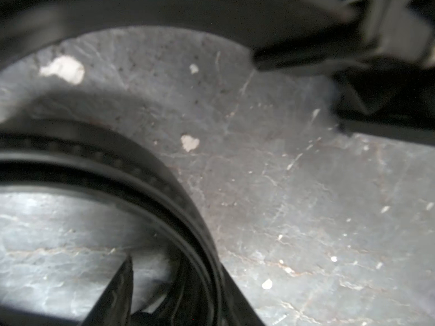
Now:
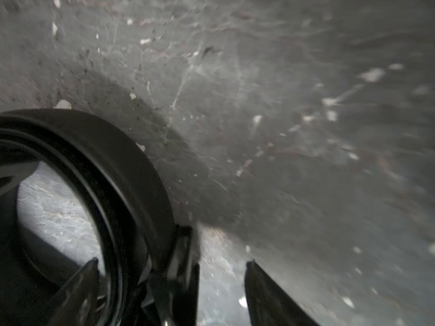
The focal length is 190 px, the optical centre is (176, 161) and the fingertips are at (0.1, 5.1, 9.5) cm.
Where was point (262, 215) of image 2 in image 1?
[298, 205]
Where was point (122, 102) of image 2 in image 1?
[177, 75]
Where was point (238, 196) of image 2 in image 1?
[284, 190]
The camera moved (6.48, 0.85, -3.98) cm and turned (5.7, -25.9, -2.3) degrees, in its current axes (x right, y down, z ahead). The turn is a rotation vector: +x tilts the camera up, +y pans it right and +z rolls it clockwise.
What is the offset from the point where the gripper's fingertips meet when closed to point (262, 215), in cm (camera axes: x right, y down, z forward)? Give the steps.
Match in image 1: (298, 205)
Lens distortion: small
Corrected for the turn = (298, 205) rotated by (-5.7, 25.9, 2.3) degrees = (495, 272)
Disparity in x = 495 - 262 = 233 px
Pixels from centre = 495 - 176 = 319 px
Depth = (focal length * move right - pixels from centre * move ahead) / disparity = (190 * 6.48 - 319 * (-3.98)) / 233 = (1231.2 - (-1269.62)) / 233 = 2500.82 / 233 = 10.7 cm
Right of the camera: about 4.9 cm
Down from the camera: about 2.8 cm
Offset = (right, down, depth) - fingertips = (4.9, 2.8, 10.7) - (0.1, 5.1, 9.5) = (4.8, -2.3, 1.2) cm
Would the fingertips close on that exact spot? no
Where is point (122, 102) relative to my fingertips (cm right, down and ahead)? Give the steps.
Match in image 1: (177, 75)
Lens distortion: small
Corrected for the turn = (177, 75) rotated by (-5.7, 25.9, 2.3) degrees = (271, 91)
Disparity in x = 271 - 122 = 149 px
Pixels from centre = 271 - 176 = 95 px
Depth = (focal length * move right - pixels from centre * move ahead) / disparity = (190 * 6.48 - 95 * (-3.98)) / 149 = (1231.2 - (-378.1)) / 149 = 1609.3 / 149 = 10.8 cm
Right of the camera: about -3.1 cm
Down from the camera: about -3.2 cm
Offset = (right, down, depth) - fingertips = (-3.1, -3.2, 10.8) - (0.1, 5.1, 9.5) = (-3.2, -8.3, 1.3) cm
Would the fingertips close on that exact spot? no
